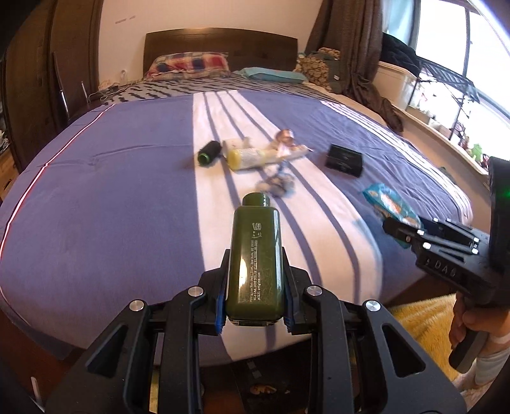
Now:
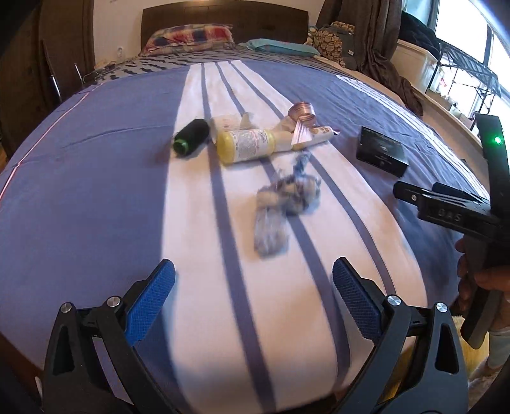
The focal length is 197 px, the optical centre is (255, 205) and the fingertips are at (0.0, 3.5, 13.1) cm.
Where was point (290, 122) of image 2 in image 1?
[276, 143]
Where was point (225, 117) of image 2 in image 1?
[232, 139]
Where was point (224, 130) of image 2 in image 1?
[233, 148]
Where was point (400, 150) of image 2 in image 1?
[359, 159]
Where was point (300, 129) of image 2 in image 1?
[282, 147]
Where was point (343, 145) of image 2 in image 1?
[315, 158]
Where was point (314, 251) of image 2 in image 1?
[295, 221]
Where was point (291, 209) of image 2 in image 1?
[276, 193]
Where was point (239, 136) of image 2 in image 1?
[243, 152]
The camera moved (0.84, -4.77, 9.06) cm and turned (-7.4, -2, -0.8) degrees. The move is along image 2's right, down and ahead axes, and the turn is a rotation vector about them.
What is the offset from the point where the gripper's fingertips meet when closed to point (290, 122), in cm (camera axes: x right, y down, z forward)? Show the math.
In image 1: (276, 143)
Lens distortion: small
Without the rotation = (276, 143) rotated by (7.4, 2, 0.8) degrees = (285, 114)
Parallax in y = 114 - 122 = -8 px, too small to triangulate
Estimated depth ≈ 20.9 cm
Right of the camera ≈ 4.0 cm
Down from the camera ≈ -9.6 cm
Offset = (right, down, depth) - fingertips = (4.0, -9.6, 20.9) - (0.0, 3.5, 13.1) = (4.0, -13.1, 7.8) cm
Would closing now pinch that exact spot? no
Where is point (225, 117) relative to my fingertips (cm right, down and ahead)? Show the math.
In image 1: (232, 139)
Lens distortion: too large to triangulate
Estimated depth ≈ 19.1 cm
Right of the camera ≈ -3.2 cm
Down from the camera ≈ -9.3 cm
Offset = (right, down, depth) - fingertips = (-3.2, -9.3, 19.1) - (0.0, 3.5, 13.1) = (-3.2, -12.8, 6.0) cm
Would closing now pinch that exact spot? no
